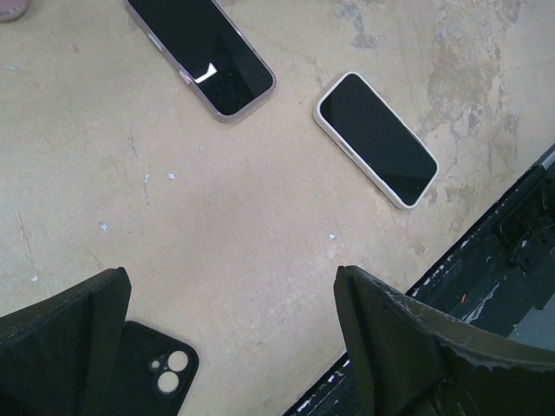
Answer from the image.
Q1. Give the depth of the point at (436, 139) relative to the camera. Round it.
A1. 44cm

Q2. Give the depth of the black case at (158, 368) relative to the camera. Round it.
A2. 29cm

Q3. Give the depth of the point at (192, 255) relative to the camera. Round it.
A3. 32cm

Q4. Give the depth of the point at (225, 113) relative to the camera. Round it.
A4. 34cm

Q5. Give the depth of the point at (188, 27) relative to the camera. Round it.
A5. 34cm

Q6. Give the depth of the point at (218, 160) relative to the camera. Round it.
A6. 34cm

